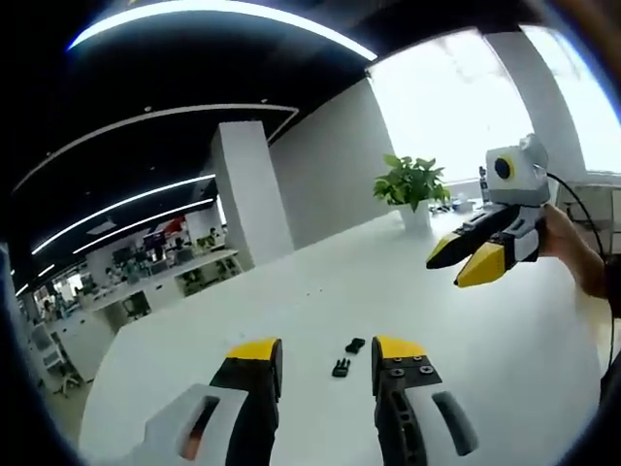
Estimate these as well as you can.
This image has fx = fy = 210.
Of the two, point [362, 201] and point [184, 328], which one is farther back?
point [362, 201]

Of the two, point [266, 225] and point [428, 144], which one is farther back?
point [266, 225]

Of the two, point [373, 123] and point [188, 382], which one is farther back?
point [373, 123]

camera to point [383, 138] distance pls
Answer in m.
2.08 m

